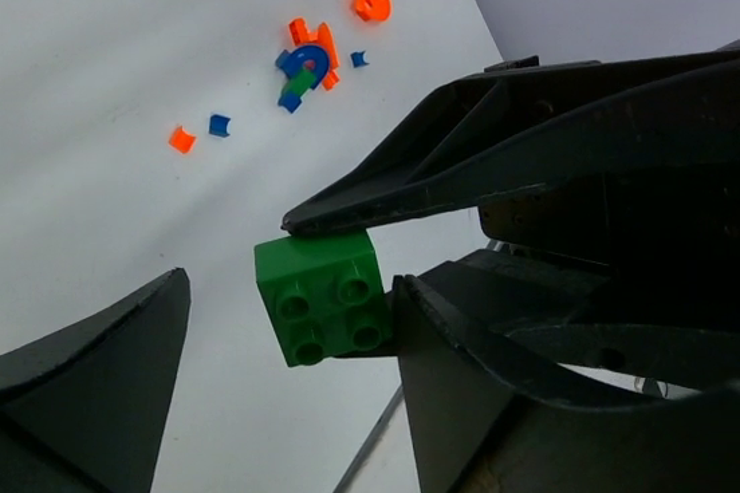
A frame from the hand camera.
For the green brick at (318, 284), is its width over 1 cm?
Yes
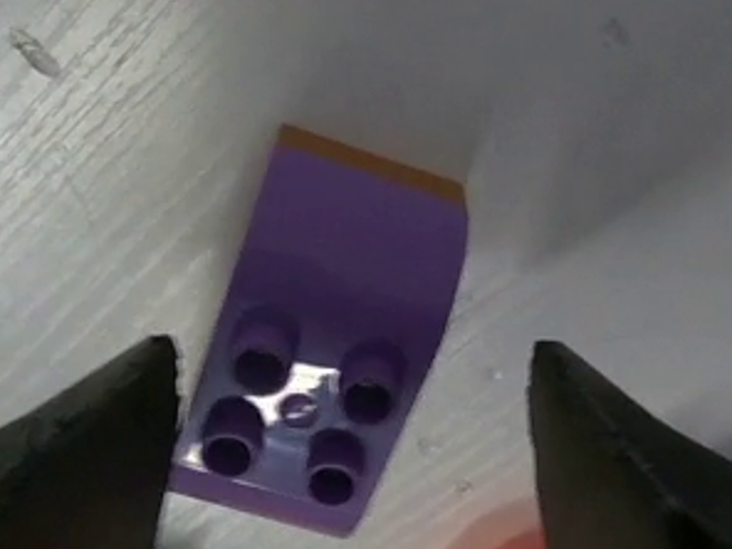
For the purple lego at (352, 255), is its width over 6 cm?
No
